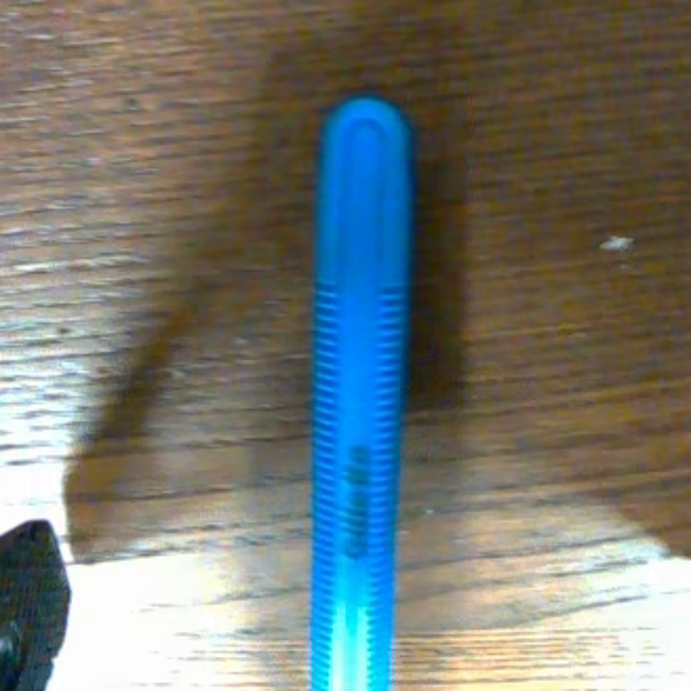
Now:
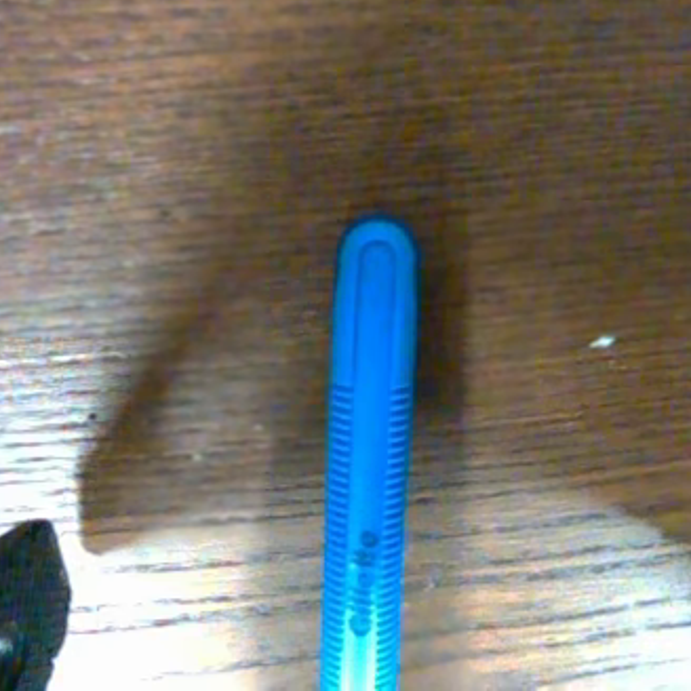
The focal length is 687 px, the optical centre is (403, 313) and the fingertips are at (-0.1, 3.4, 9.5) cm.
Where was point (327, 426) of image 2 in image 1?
[313, 337]
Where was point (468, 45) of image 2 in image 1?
out of view
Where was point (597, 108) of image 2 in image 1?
out of view
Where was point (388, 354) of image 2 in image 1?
[378, 248]
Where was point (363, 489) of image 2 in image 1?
[353, 401]
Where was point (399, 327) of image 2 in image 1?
[389, 217]
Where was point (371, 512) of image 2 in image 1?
[362, 425]
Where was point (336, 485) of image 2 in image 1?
[324, 404]
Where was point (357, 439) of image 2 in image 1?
[344, 344]
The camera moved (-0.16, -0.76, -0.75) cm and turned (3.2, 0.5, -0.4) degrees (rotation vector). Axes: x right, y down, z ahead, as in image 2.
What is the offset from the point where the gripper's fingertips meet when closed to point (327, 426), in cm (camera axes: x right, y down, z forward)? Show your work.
Same point in image 1: (313, 337)
Lens distortion: small
Corrected for the turn = (313, 337) rotated by (-3.2, -0.5, 0.4) degrees = (306, 375)
Disparity in y = 375 − 426 = -51 px
Pixels from centre = 375 − 313 = 62 px
Depth = (focal length × move down − pixels from centre × move ahead) / disparity = (687 × (-0.76) − 62 × (-0.75)) / (-51) = (-522.12 − (-46.5)) / (-51) = -475.62 / (-51) = 9.3 cm
Right of the camera = (x − centre x) × depth / focal length = (327 − 403) × 9.3 / 687 = -1.0 cm
Down from the camera = (y − centre y) × depth / focal length = (426 − 313) × 9.3 / 687 = 1.5 cm
Offset = (right, down, depth) − fingertips = (-1.0, 1.5, 9.3) − (-0.1, 3.4, 9.5) = (-0.9, -1.9, -0.2) cm
Would the fingertips close on that exact spot? maybe
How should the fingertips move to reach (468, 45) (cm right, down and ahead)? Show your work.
Same point in image 1: out of view, so can't triangulate
Depth ≈ 8.3 cm
Right of the camera = (x − centre x) × depth / focal length = (468 − 403) × 8.3 / 687 = 0.8 cm
Down from the camera = (y − centre y) × depth / focal length = (45 − 313) × 8.3 / 687 = -3.2 cm
Offset = (right, down, depth) − fingertips = (0.8, -3.2, 8.3) − (-0.1, 3.4, 9.5) = (0.9, -6.6, -1.2) cm
Would the fingertips close on that exact spot? no
